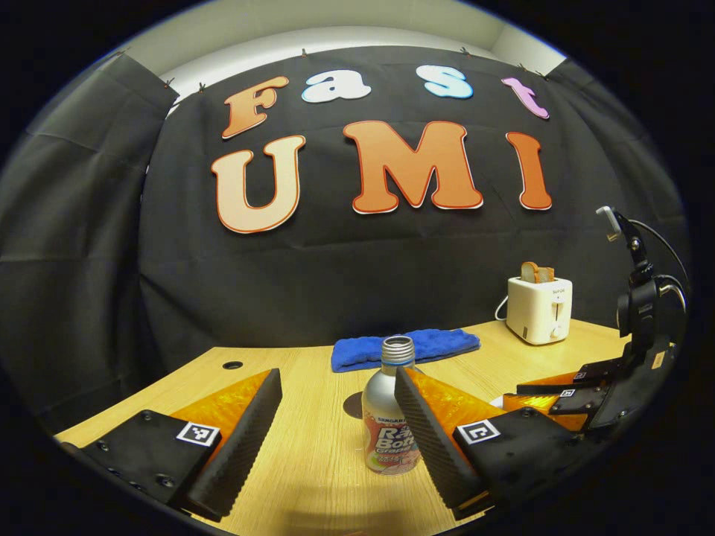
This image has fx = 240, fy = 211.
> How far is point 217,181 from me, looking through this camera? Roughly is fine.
Approx. 53cm.
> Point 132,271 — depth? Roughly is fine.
Approx. 46cm.
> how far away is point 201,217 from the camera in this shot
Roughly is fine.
Approx. 52cm.
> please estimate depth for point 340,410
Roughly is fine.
Approx. 28cm.
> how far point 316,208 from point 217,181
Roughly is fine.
Approx. 31cm.
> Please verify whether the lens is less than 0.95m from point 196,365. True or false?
True.
